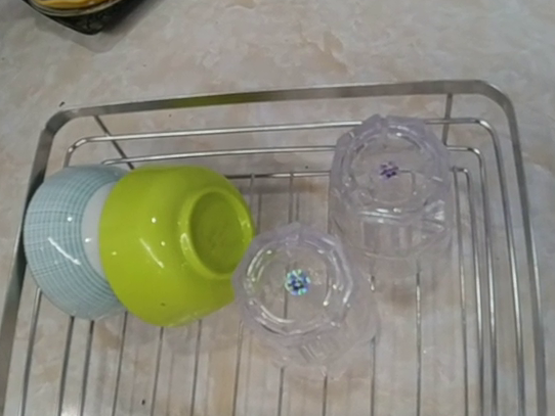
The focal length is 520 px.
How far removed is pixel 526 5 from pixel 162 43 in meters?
0.347

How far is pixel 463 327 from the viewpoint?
35.2 cm

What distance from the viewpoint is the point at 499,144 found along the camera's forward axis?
31.7cm

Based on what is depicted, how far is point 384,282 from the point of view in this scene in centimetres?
37.4

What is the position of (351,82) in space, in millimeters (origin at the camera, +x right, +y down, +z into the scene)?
(64, -107, 438)

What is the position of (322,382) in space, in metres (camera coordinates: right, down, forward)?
(0.032, 0.123, 0.357)

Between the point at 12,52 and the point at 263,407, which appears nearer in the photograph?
the point at 263,407

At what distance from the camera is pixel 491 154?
15.44 inches

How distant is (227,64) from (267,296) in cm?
26.9

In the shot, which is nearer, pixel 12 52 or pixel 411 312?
pixel 411 312

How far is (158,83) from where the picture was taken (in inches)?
18.80

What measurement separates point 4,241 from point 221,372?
0.243 m

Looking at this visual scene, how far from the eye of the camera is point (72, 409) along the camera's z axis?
1.255 ft

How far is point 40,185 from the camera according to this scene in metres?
0.329

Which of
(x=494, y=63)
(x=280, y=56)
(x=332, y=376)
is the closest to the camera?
(x=332, y=376)

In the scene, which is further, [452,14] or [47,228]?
[452,14]

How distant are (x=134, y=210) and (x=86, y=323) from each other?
0.509ft

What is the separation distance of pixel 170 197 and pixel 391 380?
19.5 cm

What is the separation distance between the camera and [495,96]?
292 mm

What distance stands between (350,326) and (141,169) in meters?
0.166

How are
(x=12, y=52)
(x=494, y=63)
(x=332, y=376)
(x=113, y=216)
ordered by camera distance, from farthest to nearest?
(x=12, y=52)
(x=494, y=63)
(x=332, y=376)
(x=113, y=216)

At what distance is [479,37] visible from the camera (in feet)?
1.413

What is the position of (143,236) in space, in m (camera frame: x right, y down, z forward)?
(-0.078, 0.017, 0.297)
